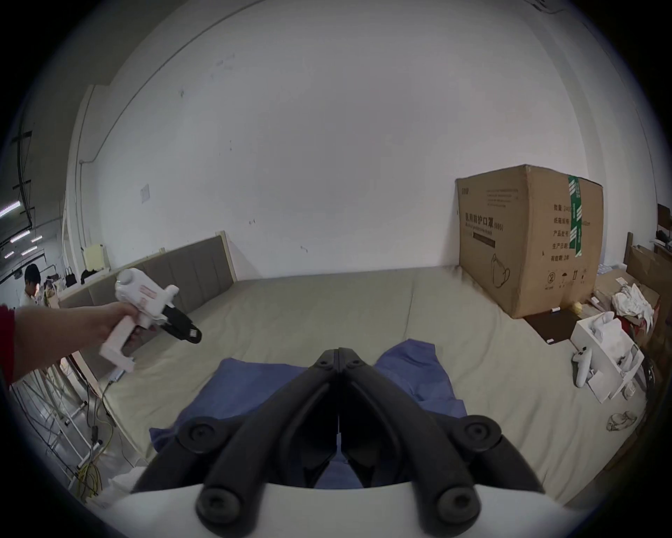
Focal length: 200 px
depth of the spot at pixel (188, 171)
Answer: Somewhere near 115.9 cm.
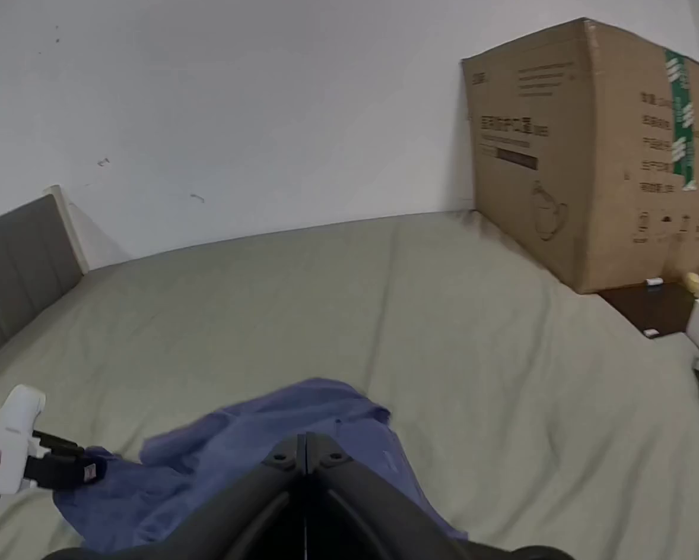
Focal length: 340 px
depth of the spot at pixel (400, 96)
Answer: Somewhere near 93.8 cm.
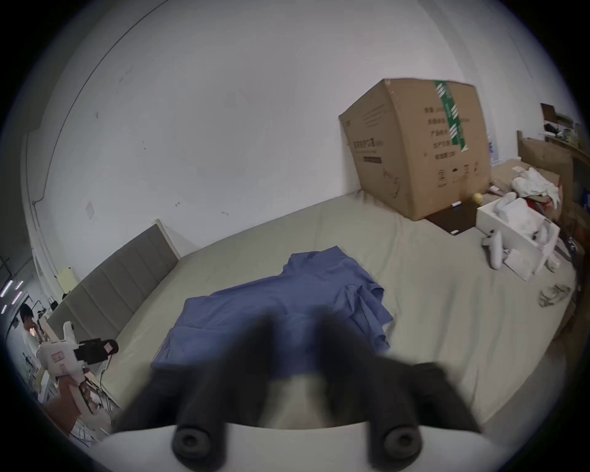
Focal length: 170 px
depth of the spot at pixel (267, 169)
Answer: Somewhere near 102.2 cm.
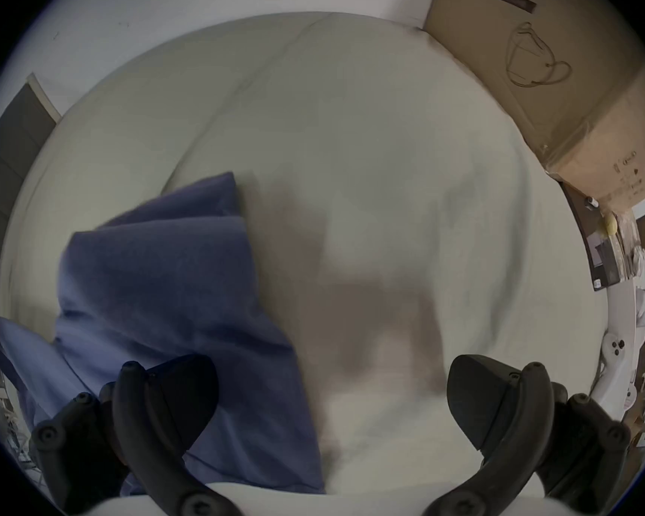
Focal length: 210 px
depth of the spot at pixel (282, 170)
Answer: Somewhere near 10.3 cm.
